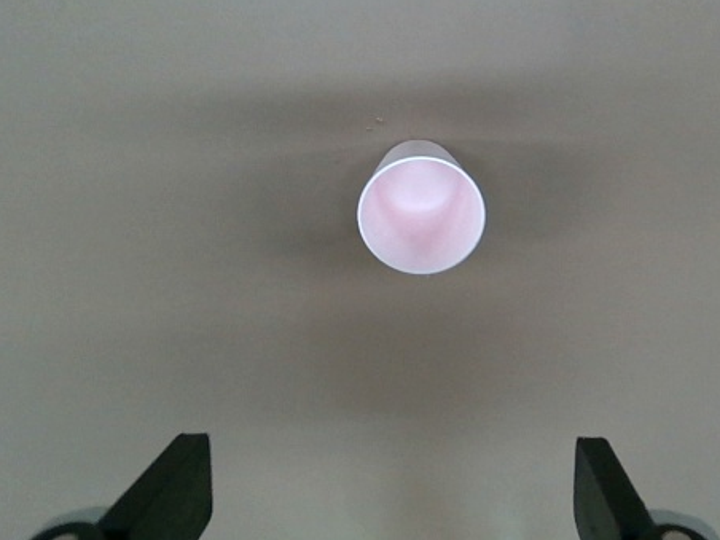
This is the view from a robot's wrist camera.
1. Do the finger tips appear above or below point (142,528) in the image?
The finger tips appear above point (142,528) in the image.
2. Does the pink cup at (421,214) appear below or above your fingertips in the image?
In the image, the pink cup at (421,214) is above the fingertips.
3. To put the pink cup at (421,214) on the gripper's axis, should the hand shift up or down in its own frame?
You'd move up.
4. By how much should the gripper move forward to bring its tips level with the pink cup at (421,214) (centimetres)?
Close to 29 cm.
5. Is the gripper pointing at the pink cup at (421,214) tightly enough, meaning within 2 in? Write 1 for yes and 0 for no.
1
